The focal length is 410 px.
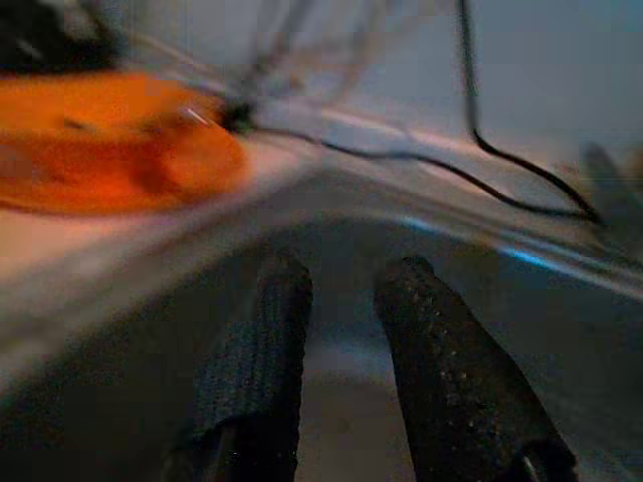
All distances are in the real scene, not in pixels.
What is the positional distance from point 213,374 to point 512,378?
1.84 inches

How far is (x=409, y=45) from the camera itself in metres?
0.349

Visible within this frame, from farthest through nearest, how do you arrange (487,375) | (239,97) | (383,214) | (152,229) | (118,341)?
(239,97) → (383,214) → (152,229) → (118,341) → (487,375)

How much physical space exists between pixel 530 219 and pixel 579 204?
3.6 cm

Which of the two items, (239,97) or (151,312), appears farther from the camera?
(239,97)

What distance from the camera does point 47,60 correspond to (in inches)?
20.32

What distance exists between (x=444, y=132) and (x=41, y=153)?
12.47 inches

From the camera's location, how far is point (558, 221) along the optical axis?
1.042ft

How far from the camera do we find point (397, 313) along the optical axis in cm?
8.3

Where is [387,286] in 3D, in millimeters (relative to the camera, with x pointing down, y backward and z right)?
(11, -92, 16)

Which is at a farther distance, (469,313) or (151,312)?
(151,312)

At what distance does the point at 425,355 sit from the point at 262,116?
428mm

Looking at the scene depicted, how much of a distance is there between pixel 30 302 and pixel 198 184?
0.141m

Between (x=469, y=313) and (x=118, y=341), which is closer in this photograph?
(x=469, y=313)

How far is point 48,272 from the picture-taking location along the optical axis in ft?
0.748

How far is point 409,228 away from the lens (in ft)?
1.035

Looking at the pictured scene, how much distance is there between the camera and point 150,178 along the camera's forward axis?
321 mm

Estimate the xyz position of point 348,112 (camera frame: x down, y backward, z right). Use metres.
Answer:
(-0.130, -0.413, 0.031)

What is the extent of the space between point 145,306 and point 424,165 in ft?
0.906

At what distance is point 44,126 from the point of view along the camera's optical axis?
1.071ft

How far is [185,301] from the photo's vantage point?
0.801 ft

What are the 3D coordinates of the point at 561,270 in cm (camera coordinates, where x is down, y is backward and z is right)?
(2.1, -27.4, 16.7)

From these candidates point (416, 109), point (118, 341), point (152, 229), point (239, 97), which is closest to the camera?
point (118, 341)
